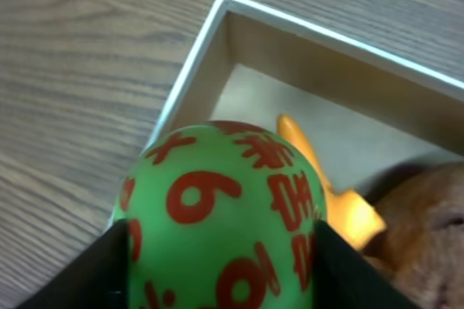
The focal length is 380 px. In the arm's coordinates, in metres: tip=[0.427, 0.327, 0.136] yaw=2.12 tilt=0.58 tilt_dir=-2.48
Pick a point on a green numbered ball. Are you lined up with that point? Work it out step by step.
Green numbered ball: at (221, 203)
Going straight down, the gripper lands at: (216, 242)
Offset right in the image ≈ 0.003 m
Offset up in the image ≈ 0.012 m
Image right, in the arm's axes = (cos(yaw), sin(yaw)) = (cos(2.12), sin(2.12)) = (-0.522, 0.853)
Image up, in the arm's axes = (-sin(yaw), cos(yaw)) = (-0.853, -0.522)
Move = offset right × image right + offset up × image up = 0.003 × (-0.522, 0.853) + 0.012 × (-0.853, -0.522) = (-0.012, -0.004) m
Goal = tip + move = (0.427, 0.327) + (-0.012, -0.004) = (0.415, 0.323) m
Length of the move = √((-0.012)² + (-0.004)²) = 0.013 m
Lined up (within 0.02 m)? 0.013 < 0.02, so yes
